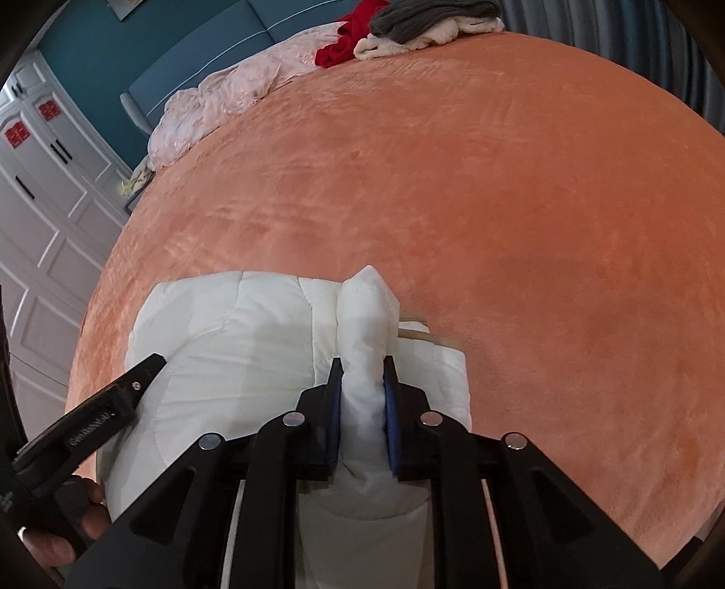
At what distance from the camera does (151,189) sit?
91.6 cm

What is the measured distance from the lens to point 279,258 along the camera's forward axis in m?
0.264

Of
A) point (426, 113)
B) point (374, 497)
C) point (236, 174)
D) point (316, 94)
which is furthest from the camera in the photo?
point (316, 94)

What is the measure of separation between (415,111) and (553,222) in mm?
281

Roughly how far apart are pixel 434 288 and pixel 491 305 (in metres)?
0.041

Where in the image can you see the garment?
[227, 340]

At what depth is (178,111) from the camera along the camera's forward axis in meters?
0.931

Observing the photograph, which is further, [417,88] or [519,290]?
[417,88]

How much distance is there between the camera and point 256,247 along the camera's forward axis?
0.291 meters

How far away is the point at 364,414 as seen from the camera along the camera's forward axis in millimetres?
96

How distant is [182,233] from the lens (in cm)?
42.6

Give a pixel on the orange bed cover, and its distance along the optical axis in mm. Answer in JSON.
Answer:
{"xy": [499, 204], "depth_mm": 200}

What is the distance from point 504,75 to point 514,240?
1.405 ft

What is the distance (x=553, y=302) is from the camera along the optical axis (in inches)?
5.75

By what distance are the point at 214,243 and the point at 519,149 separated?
39.2cm

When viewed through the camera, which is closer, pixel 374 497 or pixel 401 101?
pixel 374 497

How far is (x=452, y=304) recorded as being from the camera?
0.173 m

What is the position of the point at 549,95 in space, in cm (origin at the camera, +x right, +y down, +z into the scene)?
(28.9, -30.8, 27.3)

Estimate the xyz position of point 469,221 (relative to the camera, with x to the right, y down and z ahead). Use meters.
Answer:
(0.084, -0.058, 0.202)
